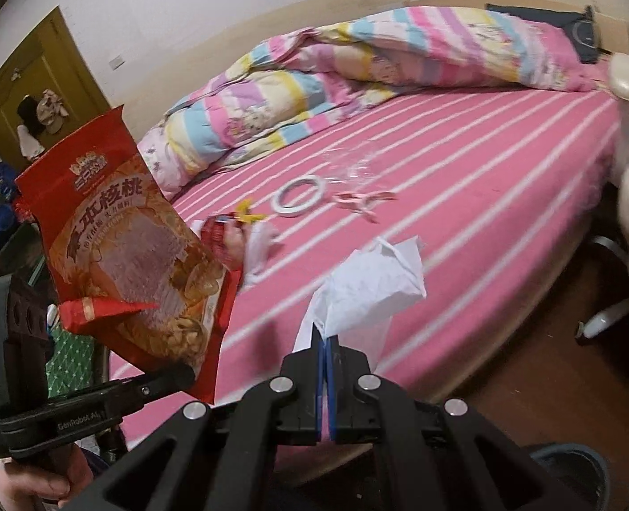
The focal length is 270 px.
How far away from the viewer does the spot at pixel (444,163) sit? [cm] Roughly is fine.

The camera is 40 cm from the spot at pixel (444,163).

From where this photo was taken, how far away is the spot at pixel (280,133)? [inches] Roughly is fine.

The spot at pixel (280,133) sits about 27 in away.

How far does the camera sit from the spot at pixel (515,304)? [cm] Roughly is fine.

About 32 cm from the camera.

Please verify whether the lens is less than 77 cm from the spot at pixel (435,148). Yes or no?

Yes

